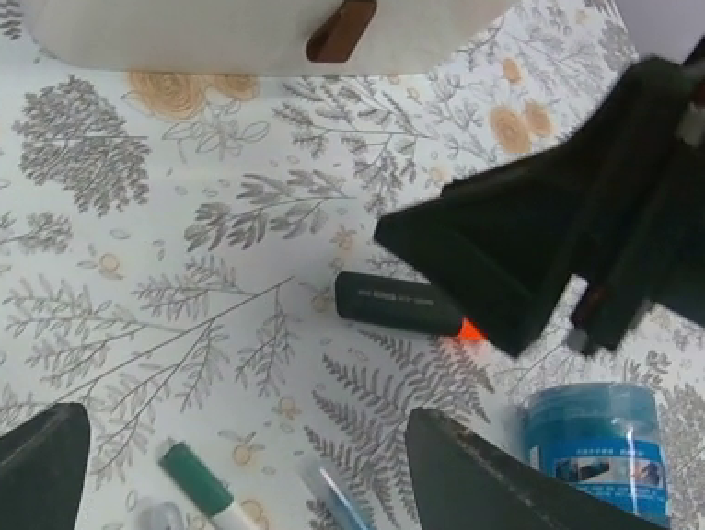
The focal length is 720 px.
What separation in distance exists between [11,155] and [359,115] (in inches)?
8.06

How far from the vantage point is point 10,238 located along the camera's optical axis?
26.3cm

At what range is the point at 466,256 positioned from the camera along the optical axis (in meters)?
0.27

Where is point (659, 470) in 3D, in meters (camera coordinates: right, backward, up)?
(0.152, -0.372, -0.103)

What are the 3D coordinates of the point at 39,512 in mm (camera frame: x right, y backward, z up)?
(-51, -110, -40)

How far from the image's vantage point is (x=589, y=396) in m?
0.38

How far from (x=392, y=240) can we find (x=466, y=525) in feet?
0.61

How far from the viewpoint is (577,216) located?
0.792 ft

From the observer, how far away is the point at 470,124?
1.607 feet

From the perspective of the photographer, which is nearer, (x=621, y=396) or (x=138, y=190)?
(x=138, y=190)

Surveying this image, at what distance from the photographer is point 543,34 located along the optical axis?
59.6cm

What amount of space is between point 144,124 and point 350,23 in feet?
0.35

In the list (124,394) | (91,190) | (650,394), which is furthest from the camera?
(650,394)

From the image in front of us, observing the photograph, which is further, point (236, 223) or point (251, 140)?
point (251, 140)

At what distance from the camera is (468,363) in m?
0.41

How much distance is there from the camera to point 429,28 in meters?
0.41

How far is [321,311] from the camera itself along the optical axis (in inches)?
13.84

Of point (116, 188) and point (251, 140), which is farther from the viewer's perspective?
point (251, 140)

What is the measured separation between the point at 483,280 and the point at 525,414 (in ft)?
0.59

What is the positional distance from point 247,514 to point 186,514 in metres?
0.03

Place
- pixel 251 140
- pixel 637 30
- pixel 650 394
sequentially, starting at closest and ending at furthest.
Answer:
pixel 251 140 < pixel 650 394 < pixel 637 30

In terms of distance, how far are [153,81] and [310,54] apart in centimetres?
7.9

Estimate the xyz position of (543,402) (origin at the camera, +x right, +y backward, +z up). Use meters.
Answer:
(0.101, -0.396, -0.074)
